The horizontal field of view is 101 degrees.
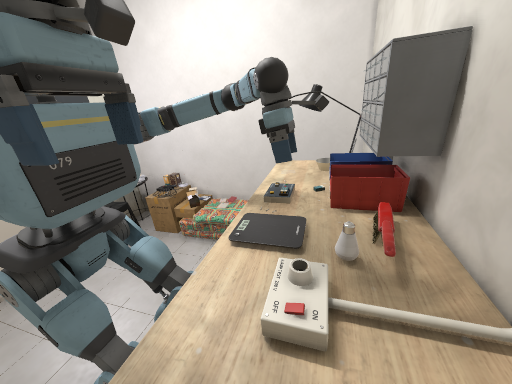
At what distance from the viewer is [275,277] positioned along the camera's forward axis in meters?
0.438

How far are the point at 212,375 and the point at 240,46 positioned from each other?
2.143 meters

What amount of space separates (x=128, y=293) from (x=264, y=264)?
1.599 metres

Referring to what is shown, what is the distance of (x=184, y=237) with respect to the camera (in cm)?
228.0

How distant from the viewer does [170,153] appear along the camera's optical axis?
247.2cm

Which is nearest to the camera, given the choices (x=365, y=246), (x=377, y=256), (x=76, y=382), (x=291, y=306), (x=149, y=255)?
(x=291, y=306)

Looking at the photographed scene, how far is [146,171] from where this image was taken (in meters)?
2.691

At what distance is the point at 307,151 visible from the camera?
1.998m

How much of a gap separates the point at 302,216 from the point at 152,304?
1.392 meters

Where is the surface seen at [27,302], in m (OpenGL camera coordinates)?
(-0.684, -0.331, -0.631)

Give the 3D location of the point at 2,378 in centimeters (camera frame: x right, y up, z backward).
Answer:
(-138.6, -102.0, -115.4)

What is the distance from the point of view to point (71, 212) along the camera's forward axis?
1.923 ft

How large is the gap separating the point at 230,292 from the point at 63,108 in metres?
0.635

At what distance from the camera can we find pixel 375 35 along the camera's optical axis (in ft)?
4.939

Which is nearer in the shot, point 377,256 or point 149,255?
point 377,256

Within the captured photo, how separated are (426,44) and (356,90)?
1329mm

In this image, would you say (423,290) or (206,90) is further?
(206,90)

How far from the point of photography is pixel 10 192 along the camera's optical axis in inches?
18.63

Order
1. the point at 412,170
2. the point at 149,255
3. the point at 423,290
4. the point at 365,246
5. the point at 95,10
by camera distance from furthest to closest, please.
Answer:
the point at 149,255
the point at 412,170
the point at 365,246
the point at 423,290
the point at 95,10

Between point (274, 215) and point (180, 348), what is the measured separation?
0.456m

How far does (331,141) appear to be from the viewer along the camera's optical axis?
1.901 metres

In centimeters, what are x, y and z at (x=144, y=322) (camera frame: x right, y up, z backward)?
(-73.5, -86.0, -139.0)

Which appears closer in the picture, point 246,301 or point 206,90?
point 246,301
